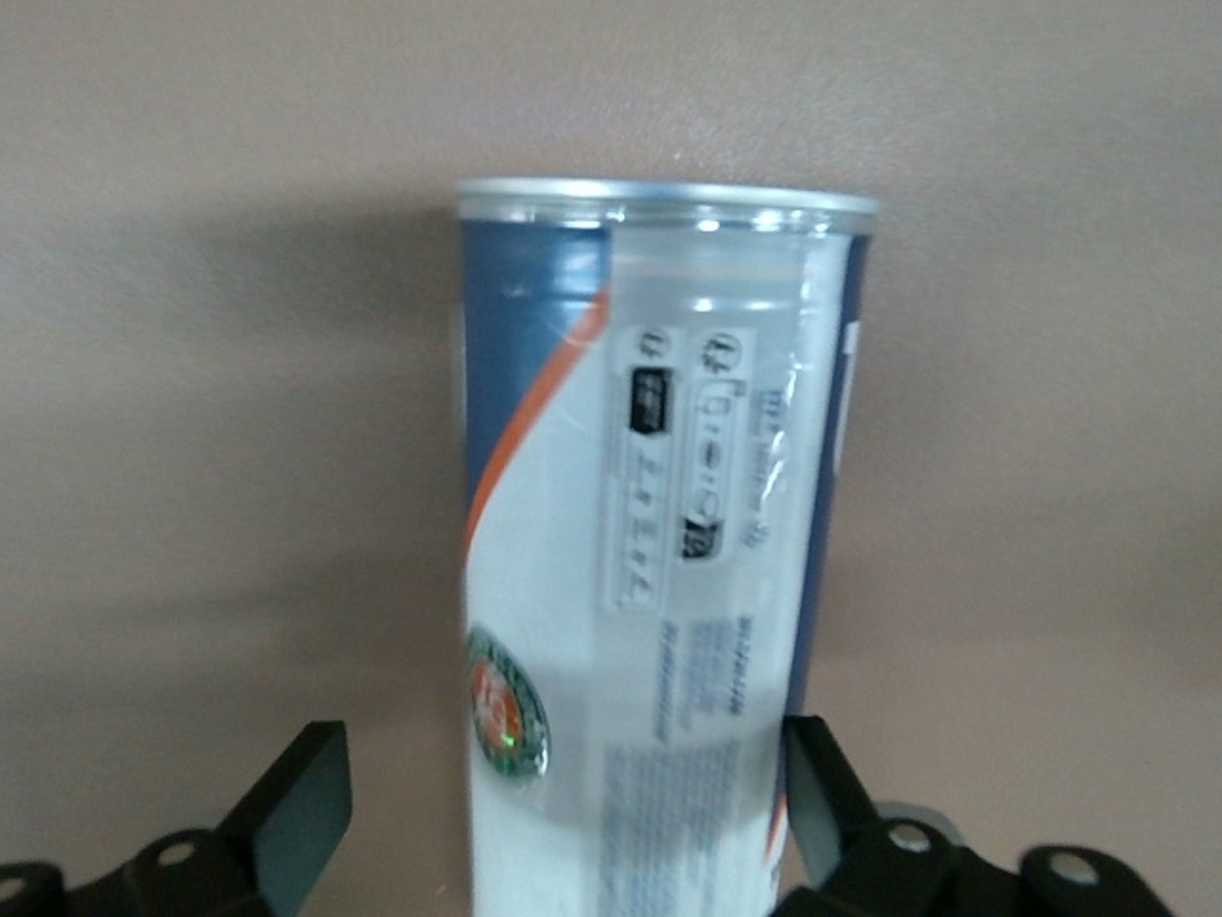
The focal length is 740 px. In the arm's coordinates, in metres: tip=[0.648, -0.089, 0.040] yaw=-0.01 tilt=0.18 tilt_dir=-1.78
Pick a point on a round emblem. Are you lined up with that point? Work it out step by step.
Round emblem: at (506, 705)
Spot straight below the gripper: (567, 730)
Offset right in the image ≈ -0.009 m
Offset up in the image ≈ 0.019 m
Image right, in the arm's axes = (cos(yaw), sin(yaw)) = (cos(-0.01), sin(-0.01)) = (1.000, -0.010)
Image up, in the arm's axes = (-sin(yaw), cos(yaw)) = (0.010, 1.000)
Move = offset right × image right + offset up × image up = -0.009 × (1.000, -0.010) + 0.019 × (0.010, 1.000) = (-0.009, 0.019) m
Target = tip + move = (0.648, -0.089) + (-0.009, 0.019) = (0.639, -0.070) m
Length of the move = √((-0.009)² + 0.019²) = 0.021 m
Lined up (within 0.02 m)? 0.021 ≥ 0.02, so no
